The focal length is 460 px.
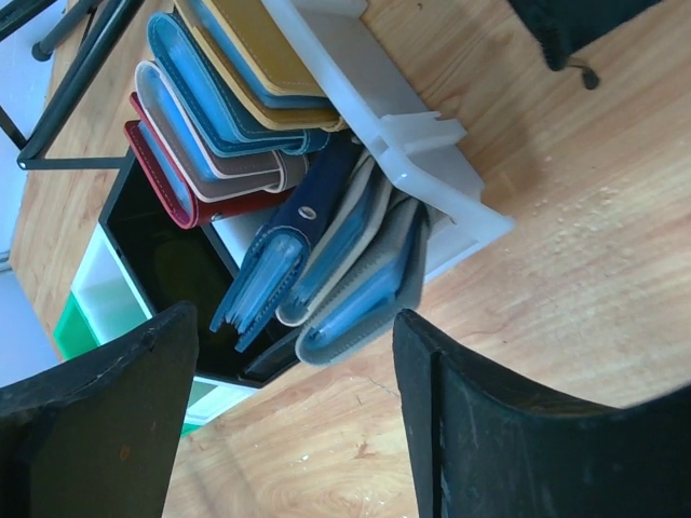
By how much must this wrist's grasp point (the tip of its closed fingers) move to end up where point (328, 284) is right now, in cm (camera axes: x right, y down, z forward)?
(0.9, -0.6, 5.4)

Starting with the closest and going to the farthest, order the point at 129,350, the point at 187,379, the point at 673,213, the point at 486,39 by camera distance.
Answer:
the point at 129,350 < the point at 187,379 < the point at 673,213 < the point at 486,39

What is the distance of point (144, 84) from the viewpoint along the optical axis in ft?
0.73

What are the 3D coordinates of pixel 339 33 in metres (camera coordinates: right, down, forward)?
(-0.003, -0.107, 0.219)

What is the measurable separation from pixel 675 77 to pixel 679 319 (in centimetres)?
10.2

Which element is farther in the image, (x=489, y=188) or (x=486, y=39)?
(x=489, y=188)

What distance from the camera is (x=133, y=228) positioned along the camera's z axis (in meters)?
0.36

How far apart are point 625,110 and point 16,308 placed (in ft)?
3.18

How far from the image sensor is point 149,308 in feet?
1.12

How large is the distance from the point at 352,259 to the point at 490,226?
0.07 metres

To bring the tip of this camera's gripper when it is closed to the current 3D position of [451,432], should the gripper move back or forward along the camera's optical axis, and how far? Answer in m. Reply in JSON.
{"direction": "back", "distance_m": 0.064}

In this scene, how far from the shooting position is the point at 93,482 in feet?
0.25

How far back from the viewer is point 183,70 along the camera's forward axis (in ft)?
0.67

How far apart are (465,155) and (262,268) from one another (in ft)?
0.42

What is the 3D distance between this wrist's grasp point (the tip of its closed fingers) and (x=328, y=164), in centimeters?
8.7

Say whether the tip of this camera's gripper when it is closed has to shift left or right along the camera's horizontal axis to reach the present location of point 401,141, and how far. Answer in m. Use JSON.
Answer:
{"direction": "right", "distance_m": 0.038}

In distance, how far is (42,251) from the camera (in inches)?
26.71

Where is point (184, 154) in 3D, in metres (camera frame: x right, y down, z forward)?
(-0.079, -0.051, 0.220)

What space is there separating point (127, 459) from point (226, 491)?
0.50m

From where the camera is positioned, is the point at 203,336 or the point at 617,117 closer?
the point at 617,117

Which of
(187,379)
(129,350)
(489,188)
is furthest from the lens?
(489,188)

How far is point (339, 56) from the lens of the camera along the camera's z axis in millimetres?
199

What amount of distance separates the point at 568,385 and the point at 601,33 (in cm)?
17.6

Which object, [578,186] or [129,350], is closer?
[129,350]

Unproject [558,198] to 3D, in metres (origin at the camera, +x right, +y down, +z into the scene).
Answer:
(0.100, -0.029, 0.225)

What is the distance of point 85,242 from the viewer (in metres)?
0.57

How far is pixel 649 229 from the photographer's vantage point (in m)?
0.21
